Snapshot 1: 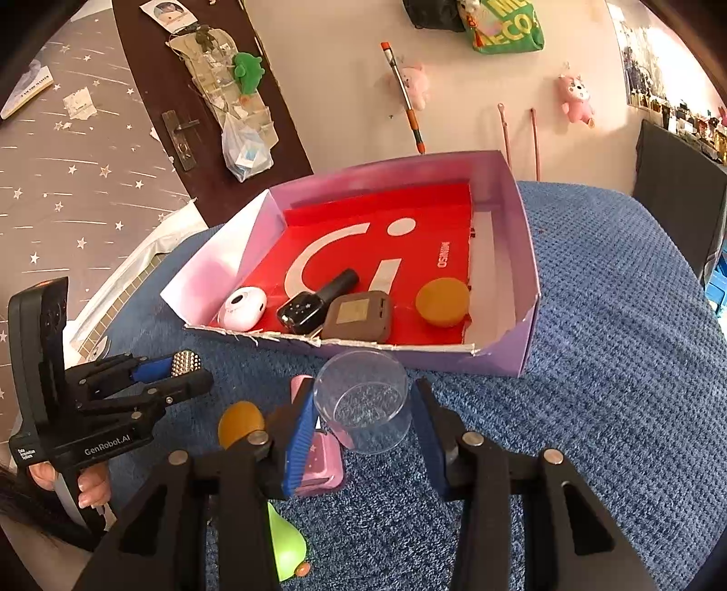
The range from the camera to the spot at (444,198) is 11 inches.
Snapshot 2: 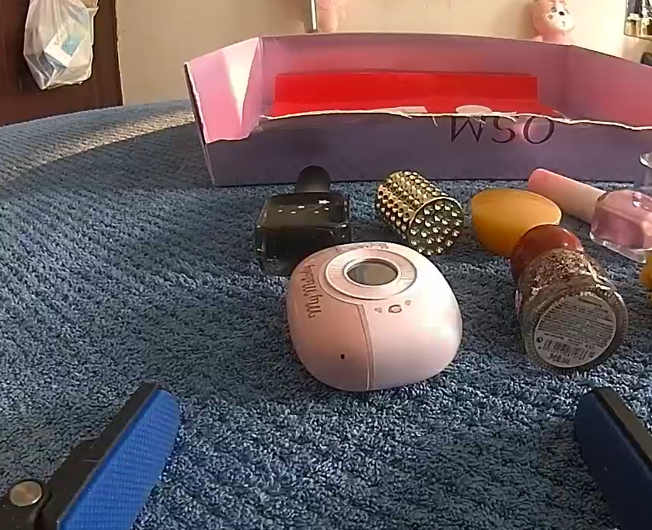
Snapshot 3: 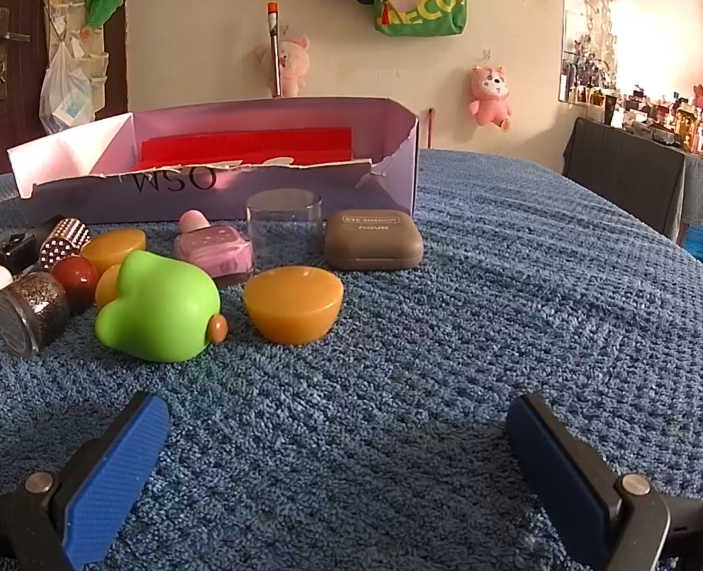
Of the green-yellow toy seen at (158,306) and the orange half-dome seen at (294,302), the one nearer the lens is the green-yellow toy.
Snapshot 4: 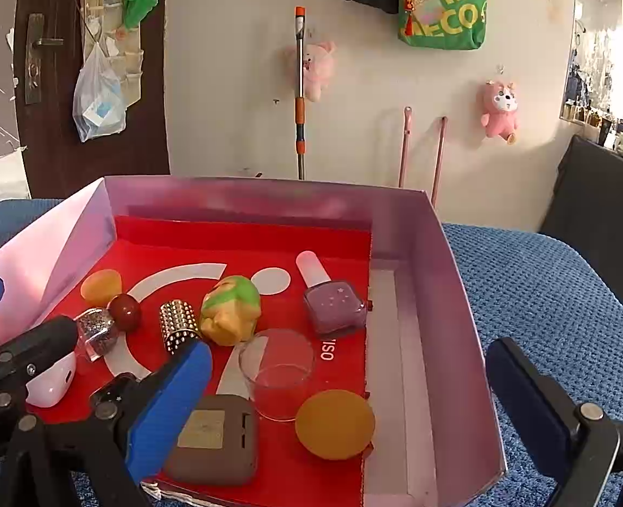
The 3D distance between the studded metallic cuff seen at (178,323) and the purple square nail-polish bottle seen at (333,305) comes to 4 inches.
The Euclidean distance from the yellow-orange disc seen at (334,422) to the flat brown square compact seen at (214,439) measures 2 inches.
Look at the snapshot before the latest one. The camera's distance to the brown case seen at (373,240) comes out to 8 inches.
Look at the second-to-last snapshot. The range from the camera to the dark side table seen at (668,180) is 35 inches.
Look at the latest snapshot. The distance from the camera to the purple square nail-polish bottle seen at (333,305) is 8 inches.
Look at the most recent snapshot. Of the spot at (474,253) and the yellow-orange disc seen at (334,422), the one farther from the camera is the spot at (474,253).
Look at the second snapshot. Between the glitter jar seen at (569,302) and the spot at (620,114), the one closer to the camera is the glitter jar seen at (569,302).
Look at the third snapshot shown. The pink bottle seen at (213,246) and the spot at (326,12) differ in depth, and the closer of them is the pink bottle seen at (213,246).
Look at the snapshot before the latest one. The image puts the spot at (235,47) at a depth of 51 inches.
